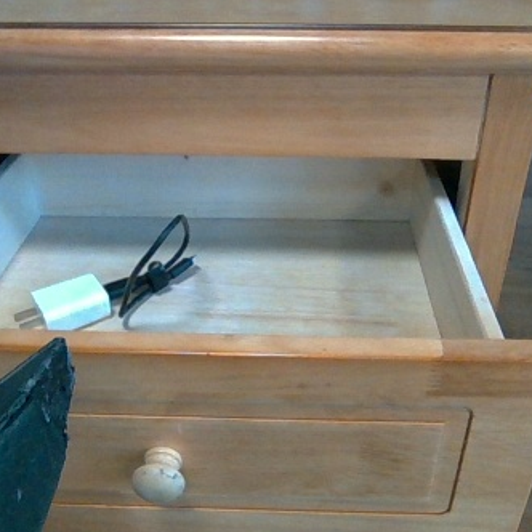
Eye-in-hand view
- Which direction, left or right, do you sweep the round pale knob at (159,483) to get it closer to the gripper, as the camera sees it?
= right
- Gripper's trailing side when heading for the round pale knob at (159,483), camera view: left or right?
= right
